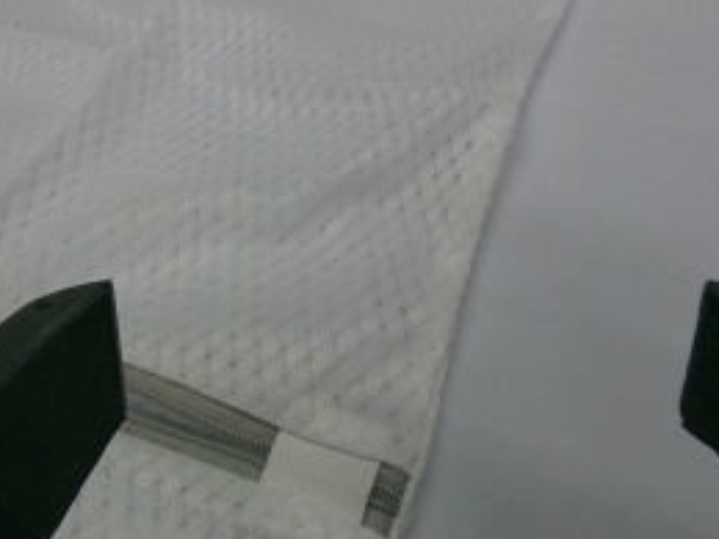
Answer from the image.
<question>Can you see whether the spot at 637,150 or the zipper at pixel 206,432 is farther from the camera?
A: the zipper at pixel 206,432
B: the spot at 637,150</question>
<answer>B</answer>
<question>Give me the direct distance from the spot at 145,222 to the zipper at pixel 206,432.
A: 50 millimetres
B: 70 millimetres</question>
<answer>B</answer>
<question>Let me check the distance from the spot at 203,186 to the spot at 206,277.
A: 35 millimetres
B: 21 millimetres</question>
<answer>A</answer>
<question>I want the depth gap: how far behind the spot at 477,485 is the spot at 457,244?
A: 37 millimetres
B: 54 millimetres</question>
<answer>A</answer>
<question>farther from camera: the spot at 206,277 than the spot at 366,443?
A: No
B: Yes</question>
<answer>B</answer>
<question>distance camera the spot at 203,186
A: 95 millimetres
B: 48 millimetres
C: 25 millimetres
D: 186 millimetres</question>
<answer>D</answer>
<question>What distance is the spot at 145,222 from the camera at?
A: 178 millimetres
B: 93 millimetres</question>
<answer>A</answer>
